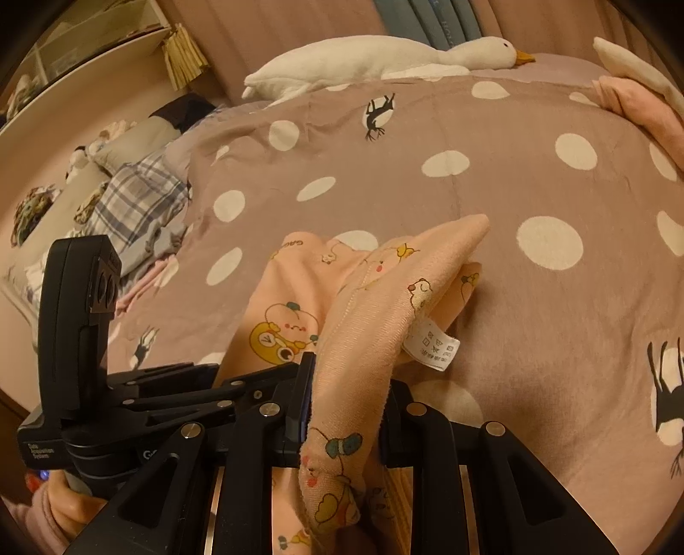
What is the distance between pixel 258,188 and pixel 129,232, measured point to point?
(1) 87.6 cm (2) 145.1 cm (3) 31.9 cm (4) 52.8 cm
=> (4)
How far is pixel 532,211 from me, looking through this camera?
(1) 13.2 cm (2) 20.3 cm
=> (2)
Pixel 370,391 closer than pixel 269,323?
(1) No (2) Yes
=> (2)
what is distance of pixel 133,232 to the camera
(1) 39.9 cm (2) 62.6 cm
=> (2)
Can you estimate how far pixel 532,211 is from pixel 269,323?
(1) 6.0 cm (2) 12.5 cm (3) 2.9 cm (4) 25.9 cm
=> (4)
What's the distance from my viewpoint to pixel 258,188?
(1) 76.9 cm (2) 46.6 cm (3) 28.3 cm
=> (2)
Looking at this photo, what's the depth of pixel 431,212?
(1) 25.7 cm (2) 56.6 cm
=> (1)
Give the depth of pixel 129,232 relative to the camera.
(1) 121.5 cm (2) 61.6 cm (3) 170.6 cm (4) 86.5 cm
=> (2)
